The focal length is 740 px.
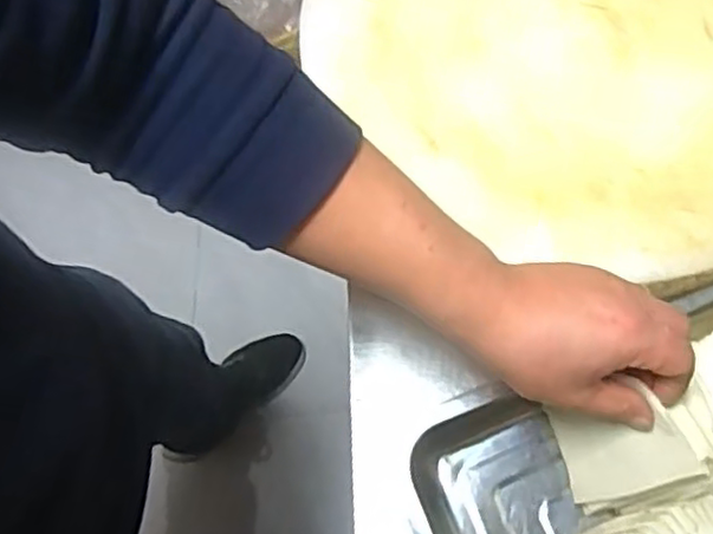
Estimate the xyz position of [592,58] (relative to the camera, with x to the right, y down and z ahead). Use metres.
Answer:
(0.195, -0.173, 0.582)

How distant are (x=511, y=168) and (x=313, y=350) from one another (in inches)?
35.75

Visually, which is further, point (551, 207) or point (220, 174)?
point (551, 207)

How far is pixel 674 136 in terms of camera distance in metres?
0.541

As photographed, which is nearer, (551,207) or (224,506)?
(551,207)

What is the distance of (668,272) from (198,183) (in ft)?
1.060

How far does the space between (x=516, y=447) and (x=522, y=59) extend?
1.008 feet

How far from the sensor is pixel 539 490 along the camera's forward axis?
0.539 meters

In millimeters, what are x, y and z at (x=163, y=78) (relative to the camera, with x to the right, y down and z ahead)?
(-87, -88, 356)

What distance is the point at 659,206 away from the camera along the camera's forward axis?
52.0 cm

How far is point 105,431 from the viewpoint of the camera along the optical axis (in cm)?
43.7

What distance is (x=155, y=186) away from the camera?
38.7cm

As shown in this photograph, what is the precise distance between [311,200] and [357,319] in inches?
8.32

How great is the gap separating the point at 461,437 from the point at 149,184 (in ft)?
0.941

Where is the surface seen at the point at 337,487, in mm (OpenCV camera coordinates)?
(-24, 378, 1348)

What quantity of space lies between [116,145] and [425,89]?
0.285 metres

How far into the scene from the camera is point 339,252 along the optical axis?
1.326ft

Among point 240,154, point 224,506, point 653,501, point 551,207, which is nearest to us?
point 240,154

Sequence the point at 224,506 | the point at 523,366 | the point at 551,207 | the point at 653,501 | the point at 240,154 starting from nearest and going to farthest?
the point at 240,154 < the point at 523,366 < the point at 653,501 < the point at 551,207 < the point at 224,506

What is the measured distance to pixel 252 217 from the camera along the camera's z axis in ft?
1.302

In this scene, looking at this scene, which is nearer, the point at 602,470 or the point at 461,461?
the point at 602,470

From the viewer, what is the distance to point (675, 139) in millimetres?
540

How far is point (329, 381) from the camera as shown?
1.405 metres
